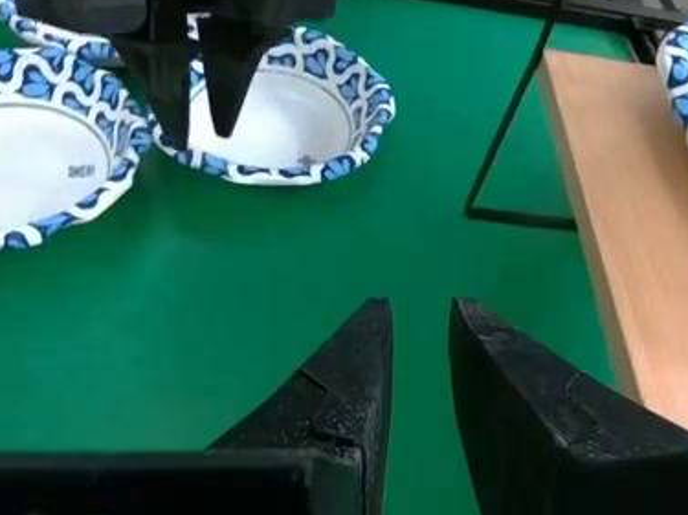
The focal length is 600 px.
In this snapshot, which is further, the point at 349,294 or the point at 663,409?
the point at 349,294

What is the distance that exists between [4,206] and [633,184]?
1.288 ft

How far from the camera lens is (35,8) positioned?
0.279 m

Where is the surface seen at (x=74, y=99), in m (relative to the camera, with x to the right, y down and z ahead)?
(-0.209, -0.123, 0.472)

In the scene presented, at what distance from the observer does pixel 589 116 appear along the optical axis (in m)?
0.307

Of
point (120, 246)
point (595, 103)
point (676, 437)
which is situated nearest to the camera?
point (676, 437)

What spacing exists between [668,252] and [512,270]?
18.5 centimetres

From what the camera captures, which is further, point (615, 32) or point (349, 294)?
point (615, 32)

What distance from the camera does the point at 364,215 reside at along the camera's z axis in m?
0.456

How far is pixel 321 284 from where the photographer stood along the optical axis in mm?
411

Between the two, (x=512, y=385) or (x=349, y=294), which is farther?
(x=349, y=294)

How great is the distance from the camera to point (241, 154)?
48.3cm

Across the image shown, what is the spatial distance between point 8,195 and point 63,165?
4.3cm

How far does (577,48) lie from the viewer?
66.7cm

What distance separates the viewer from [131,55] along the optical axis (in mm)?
331

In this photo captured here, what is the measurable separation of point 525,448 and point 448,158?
46.0cm

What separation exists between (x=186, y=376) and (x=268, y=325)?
5.9cm

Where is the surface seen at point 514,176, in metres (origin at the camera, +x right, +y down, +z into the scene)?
(0.148, -0.070, 0.510)

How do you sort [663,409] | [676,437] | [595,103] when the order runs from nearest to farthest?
[676,437], [663,409], [595,103]

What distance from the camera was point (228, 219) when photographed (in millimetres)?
436

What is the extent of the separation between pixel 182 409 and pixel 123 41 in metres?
0.201

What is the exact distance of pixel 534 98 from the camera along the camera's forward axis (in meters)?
0.581

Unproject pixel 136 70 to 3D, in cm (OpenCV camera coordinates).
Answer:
(-11.5, -10.5, 33.7)
